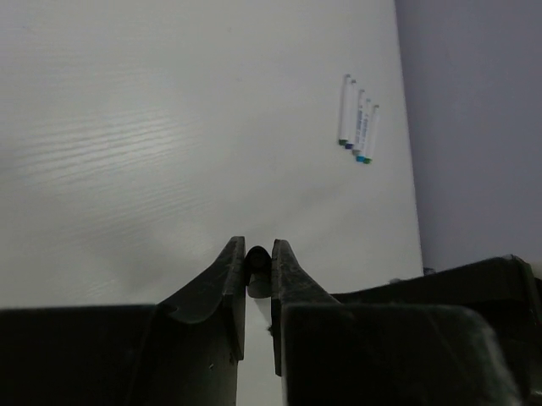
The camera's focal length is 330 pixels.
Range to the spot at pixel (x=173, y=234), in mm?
295 mm

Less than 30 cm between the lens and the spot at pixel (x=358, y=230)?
nope

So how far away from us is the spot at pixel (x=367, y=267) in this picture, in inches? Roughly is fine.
22 in

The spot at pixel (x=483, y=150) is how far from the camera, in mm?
648 mm

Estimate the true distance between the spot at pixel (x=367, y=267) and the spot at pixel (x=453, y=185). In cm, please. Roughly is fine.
31 cm

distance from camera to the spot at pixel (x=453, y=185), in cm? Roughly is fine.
70 cm

